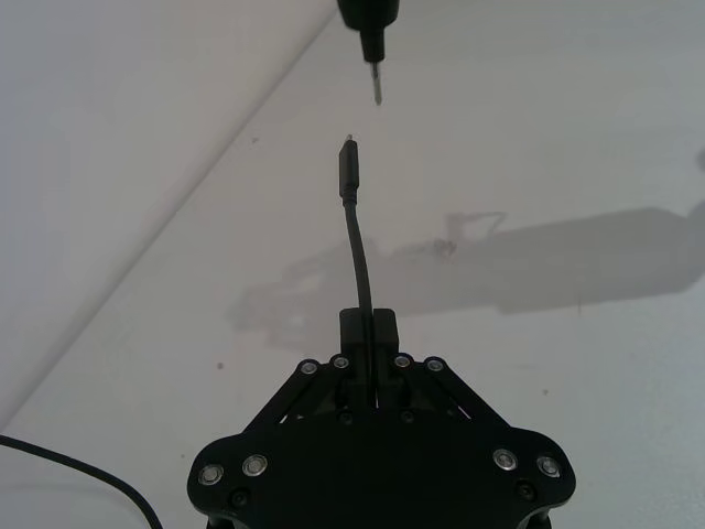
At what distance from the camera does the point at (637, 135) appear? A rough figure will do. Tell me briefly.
0.36 m.
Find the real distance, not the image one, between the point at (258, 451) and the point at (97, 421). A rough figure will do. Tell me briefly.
Roughly 0.26 m.
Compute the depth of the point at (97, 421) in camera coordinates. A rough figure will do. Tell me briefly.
Around 0.30 m.
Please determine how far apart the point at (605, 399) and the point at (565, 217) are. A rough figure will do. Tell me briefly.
The distance is about 0.14 m.
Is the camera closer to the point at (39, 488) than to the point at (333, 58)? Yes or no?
Yes
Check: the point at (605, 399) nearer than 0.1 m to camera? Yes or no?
No
